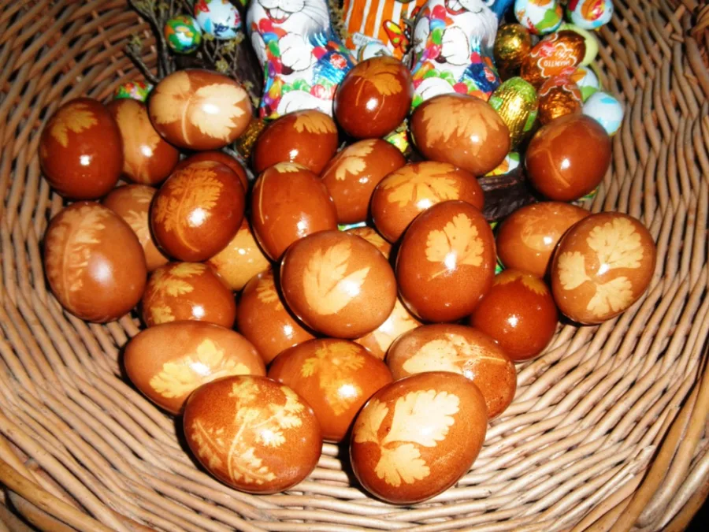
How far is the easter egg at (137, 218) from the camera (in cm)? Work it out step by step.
Opposite edges: (118, 186), (168, 261)
True span ≈ 5.1 cm
Apparent span = √((168 - 118)² + (261 - 186)²) = 90 px
Focal length ≈ 570 px
Distance from the camera = focal length · true span / apparent span = 570 · 5.1 / 90 = 32.3 cm
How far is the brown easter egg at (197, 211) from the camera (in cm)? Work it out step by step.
Opposite edges: (197, 161), (197, 262)
True span ≈ 5.1 cm
Apparent span = 262 - 161 = 101 px
Distance from the camera = focal length · true span / apparent span = 570 · 5.1 / 101 = 28.8 cm
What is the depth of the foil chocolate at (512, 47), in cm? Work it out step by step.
Opposite edges: (517, 23), (503, 79)
True span ≈ 4.0 cm
Apparent span = √((517 - 503)² + (79 - 23)²) = 58 px
Distance from the camera = focal length · true span / apparent span = 570 · 4.0 / 58 = 39.3 cm
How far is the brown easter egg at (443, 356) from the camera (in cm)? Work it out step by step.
Opposite edges: (391, 344), (513, 398)
True span ≈ 5.9 cm
Apparent span = √((513 - 391)² + (398 - 344)²) = 133 px
Distance from the camera = focal length · true span / apparent span = 570 · 5.9 / 133 = 25.3 cm
